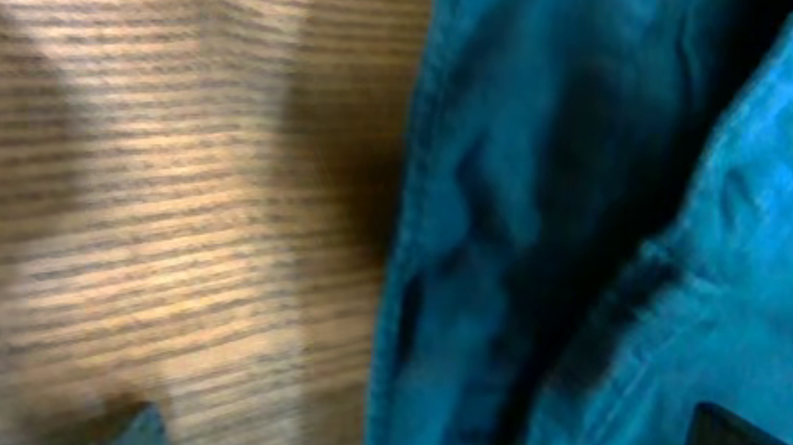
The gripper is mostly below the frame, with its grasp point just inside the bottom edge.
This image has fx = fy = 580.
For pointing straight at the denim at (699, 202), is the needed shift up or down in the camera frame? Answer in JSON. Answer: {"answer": "up"}
